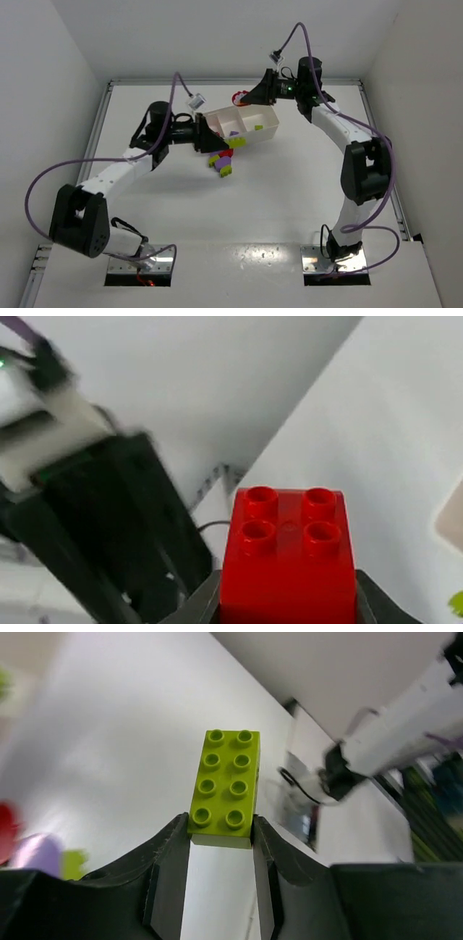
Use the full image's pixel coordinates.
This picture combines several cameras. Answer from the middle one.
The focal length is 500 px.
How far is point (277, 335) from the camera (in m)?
0.792
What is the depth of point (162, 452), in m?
0.899
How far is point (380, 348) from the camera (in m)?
0.642
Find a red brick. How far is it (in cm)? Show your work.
Pixel: (286, 591)
Endpoints: (221, 580), (355, 580)
Apparent span = 355 - 221 = 134 px
Actual span ≈ 3.1 cm
Depth = focal length * actual span / apparent span = 500 * 3.1 / 134 = 11.6 cm
